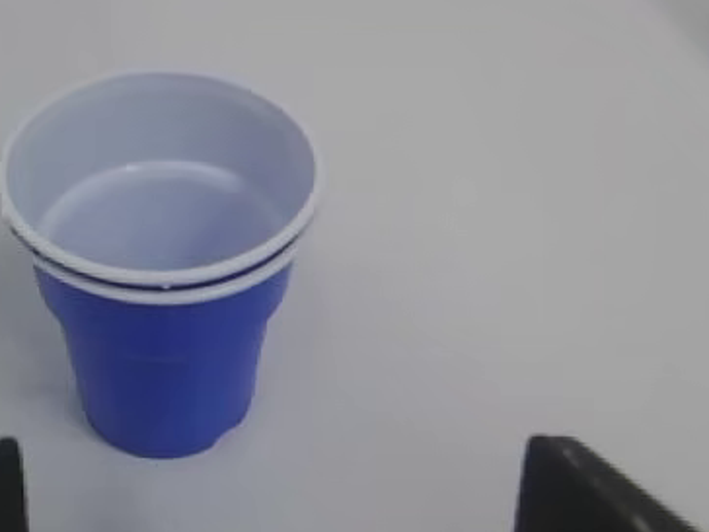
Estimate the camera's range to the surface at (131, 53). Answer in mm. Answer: I'd say 384 millimeters.
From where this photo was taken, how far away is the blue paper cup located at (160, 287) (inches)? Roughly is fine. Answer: The depth is 8 inches.
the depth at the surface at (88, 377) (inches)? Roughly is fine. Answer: Maybe 9 inches.
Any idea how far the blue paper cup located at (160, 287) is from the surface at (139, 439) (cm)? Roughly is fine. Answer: Close to 7 centimeters.
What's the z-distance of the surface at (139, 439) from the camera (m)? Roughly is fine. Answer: It's 0.25 meters away.
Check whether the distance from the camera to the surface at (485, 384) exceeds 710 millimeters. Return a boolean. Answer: false
